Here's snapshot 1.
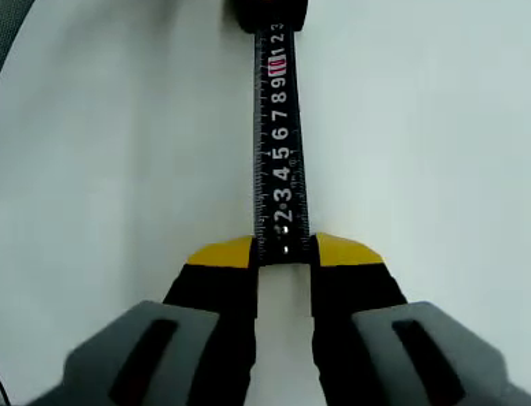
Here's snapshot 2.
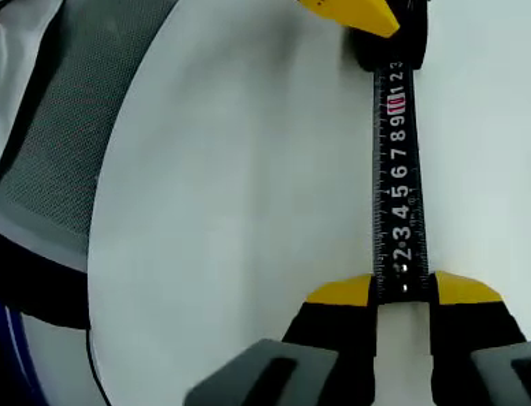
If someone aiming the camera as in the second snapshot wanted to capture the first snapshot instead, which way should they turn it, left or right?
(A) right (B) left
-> (A)
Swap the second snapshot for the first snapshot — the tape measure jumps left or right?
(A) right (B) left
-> (B)
